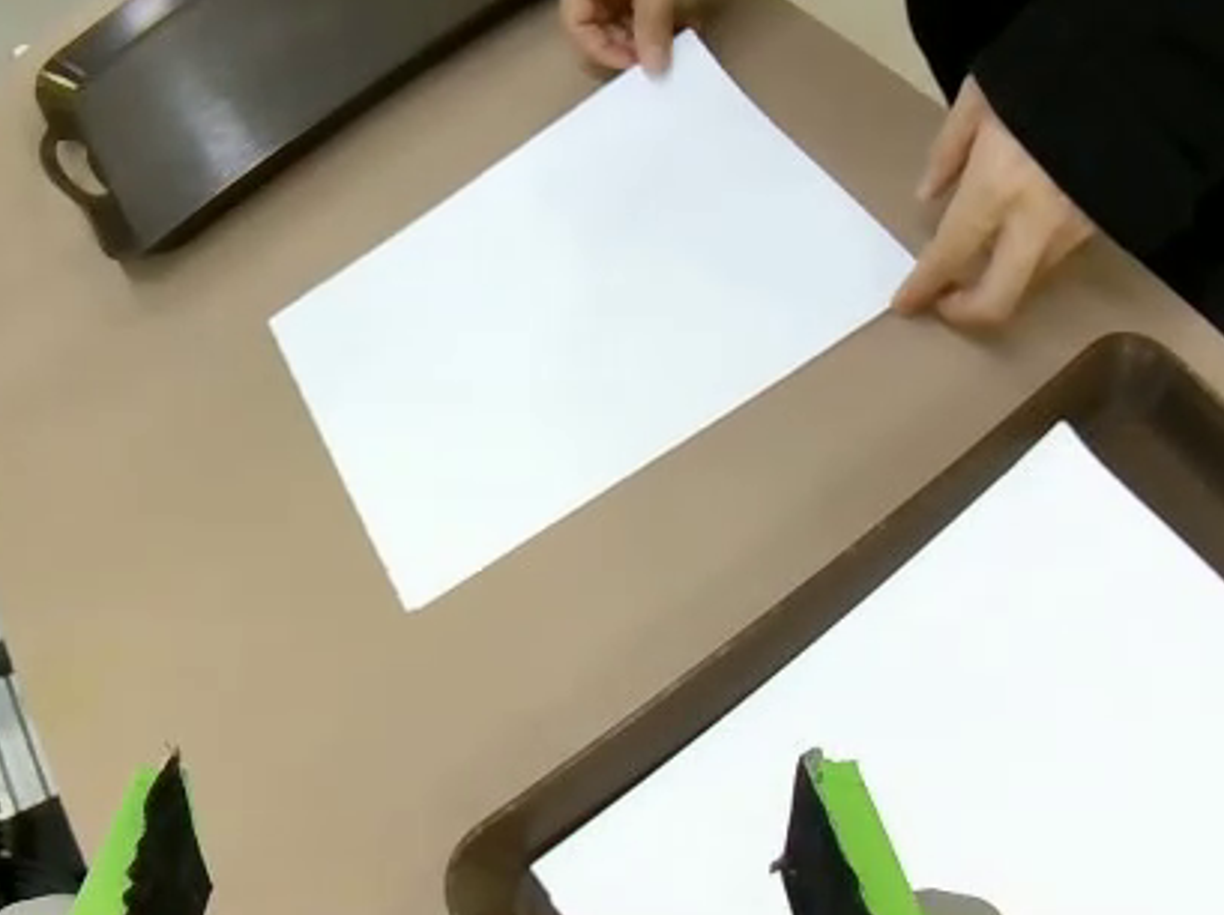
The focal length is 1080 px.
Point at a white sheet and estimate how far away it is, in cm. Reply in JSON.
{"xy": [656, 255], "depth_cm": 54.8}
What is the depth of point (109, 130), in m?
0.76
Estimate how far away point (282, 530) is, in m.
0.55
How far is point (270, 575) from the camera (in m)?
0.54
